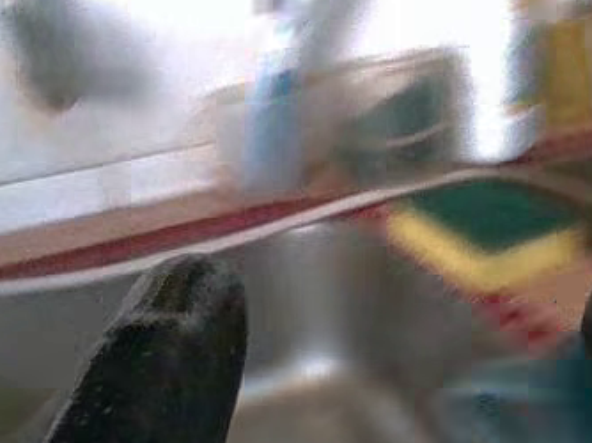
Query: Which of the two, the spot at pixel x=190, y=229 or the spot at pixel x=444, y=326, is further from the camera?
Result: the spot at pixel x=190, y=229
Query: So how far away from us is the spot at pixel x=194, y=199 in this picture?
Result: approx. 56.8 centimeters
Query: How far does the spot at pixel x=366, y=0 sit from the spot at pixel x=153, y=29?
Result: approx. 17.3 centimeters
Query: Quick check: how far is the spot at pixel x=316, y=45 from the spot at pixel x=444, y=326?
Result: approx. 27.0 centimeters
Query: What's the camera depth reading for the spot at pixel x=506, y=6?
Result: approx. 51.5 centimeters
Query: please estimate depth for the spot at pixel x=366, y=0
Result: approx. 58.3 centimeters
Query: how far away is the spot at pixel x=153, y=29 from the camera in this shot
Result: approx. 53.6 centimeters
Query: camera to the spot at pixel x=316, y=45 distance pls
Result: approx. 58.2 centimeters
